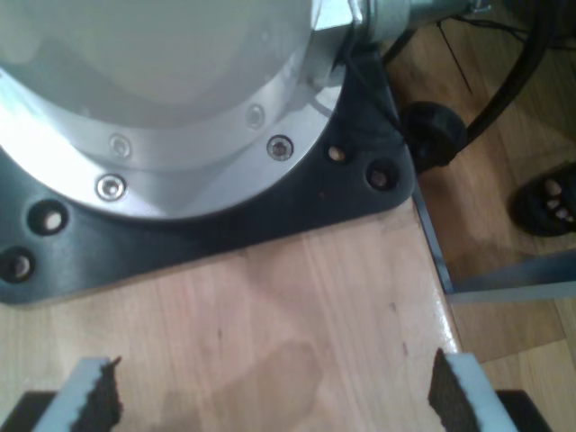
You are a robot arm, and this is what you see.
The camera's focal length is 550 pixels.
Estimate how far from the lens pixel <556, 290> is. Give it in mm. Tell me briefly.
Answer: The distance from the camera to pixel <556, 290> is 457 mm.
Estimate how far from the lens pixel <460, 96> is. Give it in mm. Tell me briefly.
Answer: The distance from the camera to pixel <460, 96> is 1036 mm.
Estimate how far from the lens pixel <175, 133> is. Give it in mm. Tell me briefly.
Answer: The distance from the camera to pixel <175, 133> is 109 mm.
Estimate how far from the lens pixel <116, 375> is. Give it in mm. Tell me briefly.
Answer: The distance from the camera to pixel <116, 375> is 178 mm.
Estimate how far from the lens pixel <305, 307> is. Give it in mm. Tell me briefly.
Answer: The distance from the camera to pixel <305, 307> is 189 mm.
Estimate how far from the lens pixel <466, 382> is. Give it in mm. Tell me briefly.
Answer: The distance from the camera to pixel <466, 382> is 112 mm.
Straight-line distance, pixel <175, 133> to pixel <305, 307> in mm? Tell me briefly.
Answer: Measured point to point, pixel <175, 133> and pixel <305, 307> are 97 mm apart.
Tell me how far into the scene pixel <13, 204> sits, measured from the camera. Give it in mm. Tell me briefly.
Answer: Pixel <13, 204> appears at a camera distance of 179 mm.
